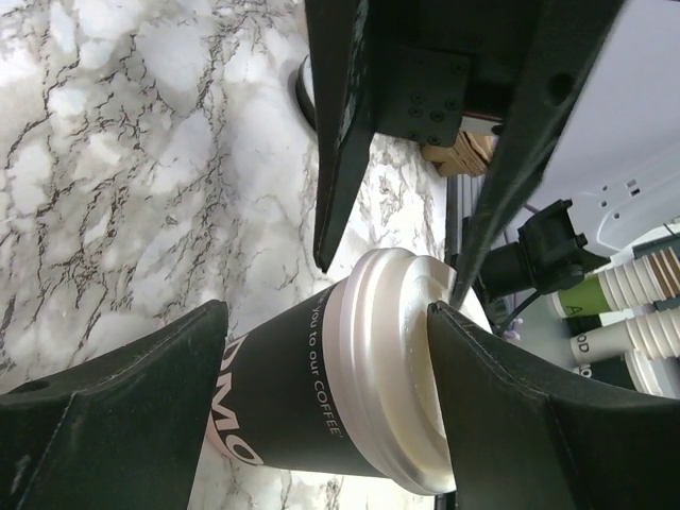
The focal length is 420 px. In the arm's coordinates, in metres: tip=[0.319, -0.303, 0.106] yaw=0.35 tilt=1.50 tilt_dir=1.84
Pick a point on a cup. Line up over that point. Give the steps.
Cup: at (326, 390)
Where the gripper would land: (325, 312)
Error right in the picture ~ 0.003 m
Error up in the picture ~ -0.028 m
Picture right, in the arm's axes = (cos(yaw), sin(yaw)) = (cos(0.35), sin(0.35)) = (0.939, 0.343)
Picture up, in the arm's axes = (-sin(yaw), cos(yaw)) = (-0.343, 0.939)
Move = error right * picture right + error up * picture up = 0.003 * (0.939, 0.343) + (-0.028) * (-0.343, 0.939) = (0.012, -0.025) m
New position = tip + move = (0.319, -0.303) + (0.012, -0.025) = (0.331, -0.328) m
Distance to move = sqrt(0.012**2 + (-0.025)**2) = 0.028 m
Already lined up (within 0.02 m)? 0.028 >= 0.02, so no
